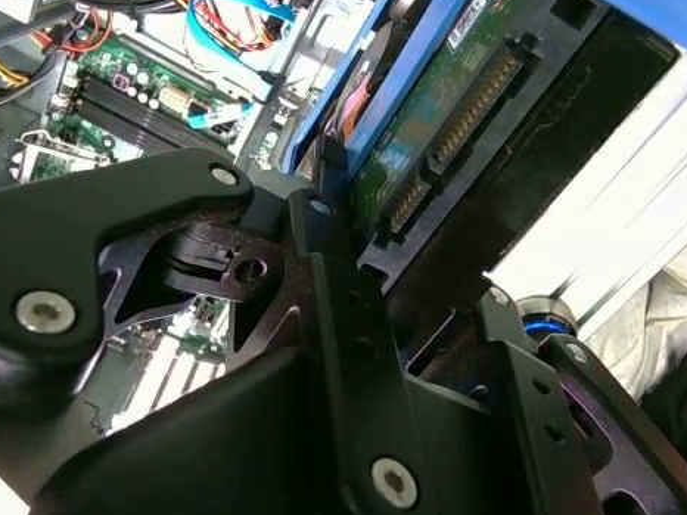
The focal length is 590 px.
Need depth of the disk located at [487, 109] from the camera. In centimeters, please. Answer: 11 cm.
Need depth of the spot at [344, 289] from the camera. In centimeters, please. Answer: 9 cm.
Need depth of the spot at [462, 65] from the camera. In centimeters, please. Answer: 12 cm.
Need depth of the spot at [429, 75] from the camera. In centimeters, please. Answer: 13 cm.
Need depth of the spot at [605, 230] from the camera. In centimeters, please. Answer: 49 cm.
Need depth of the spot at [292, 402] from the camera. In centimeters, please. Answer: 8 cm.
